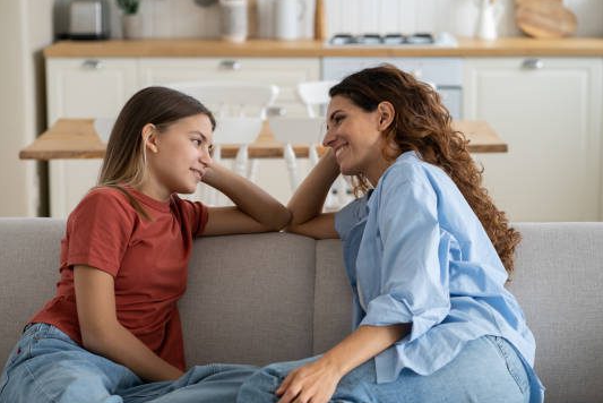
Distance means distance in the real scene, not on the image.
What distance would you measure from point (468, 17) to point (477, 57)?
66cm

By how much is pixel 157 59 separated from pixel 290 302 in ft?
9.17

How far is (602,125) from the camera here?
5.06 meters

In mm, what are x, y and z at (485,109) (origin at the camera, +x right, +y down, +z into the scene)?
(812, -406, 5023)

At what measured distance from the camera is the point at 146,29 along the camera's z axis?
5.57 m

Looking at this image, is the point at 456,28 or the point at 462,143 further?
the point at 456,28

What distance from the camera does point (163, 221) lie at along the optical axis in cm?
232

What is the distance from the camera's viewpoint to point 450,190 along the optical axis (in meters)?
2.09

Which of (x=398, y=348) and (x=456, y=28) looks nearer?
(x=398, y=348)

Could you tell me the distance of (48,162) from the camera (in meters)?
5.15

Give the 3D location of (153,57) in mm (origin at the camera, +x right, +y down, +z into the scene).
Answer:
(-651, -633, 4993)

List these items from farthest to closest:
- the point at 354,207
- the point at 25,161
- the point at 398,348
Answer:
the point at 25,161 → the point at 354,207 → the point at 398,348

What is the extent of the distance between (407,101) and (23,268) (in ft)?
2.95

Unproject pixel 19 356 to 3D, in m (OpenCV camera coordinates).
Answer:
(-0.53, 0.29, 2.15)

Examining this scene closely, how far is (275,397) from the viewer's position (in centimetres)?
190

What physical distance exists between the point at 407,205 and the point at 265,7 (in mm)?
3718

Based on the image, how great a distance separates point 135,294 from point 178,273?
0.39ft

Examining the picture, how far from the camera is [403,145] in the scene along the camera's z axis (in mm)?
2235

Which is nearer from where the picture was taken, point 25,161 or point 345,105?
point 345,105

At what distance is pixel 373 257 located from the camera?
6.97 ft

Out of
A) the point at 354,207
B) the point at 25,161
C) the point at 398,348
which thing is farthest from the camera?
the point at 25,161

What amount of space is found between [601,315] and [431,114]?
555mm

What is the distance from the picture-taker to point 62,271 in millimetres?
2291
